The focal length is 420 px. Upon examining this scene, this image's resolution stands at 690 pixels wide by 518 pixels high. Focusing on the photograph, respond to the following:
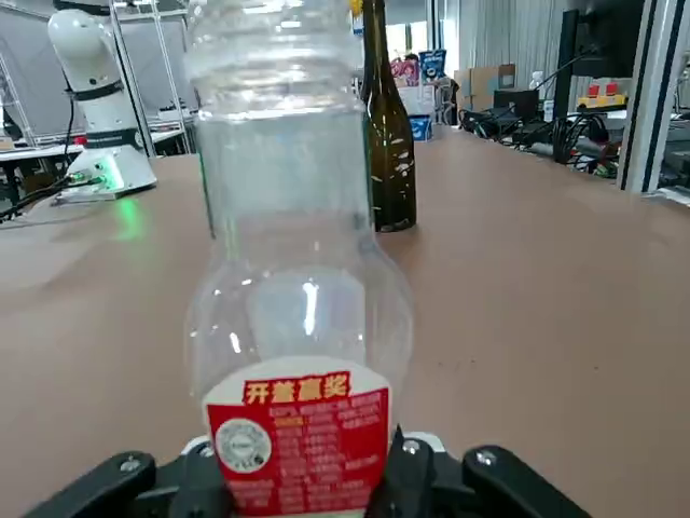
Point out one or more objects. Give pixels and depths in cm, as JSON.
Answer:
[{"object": "drink", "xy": [298, 280], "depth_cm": 9.0}]

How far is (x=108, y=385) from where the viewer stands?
0.329 metres

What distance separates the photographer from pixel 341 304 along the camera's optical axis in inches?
3.63

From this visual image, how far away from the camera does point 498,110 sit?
4.729 feet

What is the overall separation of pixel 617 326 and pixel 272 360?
1.120 feet

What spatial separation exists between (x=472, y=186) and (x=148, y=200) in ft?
2.324

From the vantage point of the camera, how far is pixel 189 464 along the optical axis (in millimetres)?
102

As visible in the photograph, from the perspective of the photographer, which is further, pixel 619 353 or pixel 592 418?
pixel 619 353

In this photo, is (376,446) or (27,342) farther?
(27,342)

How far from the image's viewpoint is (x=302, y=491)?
0.092 metres

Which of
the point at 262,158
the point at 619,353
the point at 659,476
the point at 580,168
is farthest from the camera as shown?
the point at 580,168

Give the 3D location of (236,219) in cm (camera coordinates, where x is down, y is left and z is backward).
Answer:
(-0.9, 2.3, -8.9)

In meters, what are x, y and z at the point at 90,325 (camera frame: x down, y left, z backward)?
(0.066, 0.262, -0.424)

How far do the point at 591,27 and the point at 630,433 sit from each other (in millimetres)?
1289

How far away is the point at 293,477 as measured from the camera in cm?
9.1

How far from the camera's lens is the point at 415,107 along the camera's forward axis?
1.365m

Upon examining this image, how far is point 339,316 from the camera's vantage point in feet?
0.300

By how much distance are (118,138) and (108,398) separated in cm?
85.4
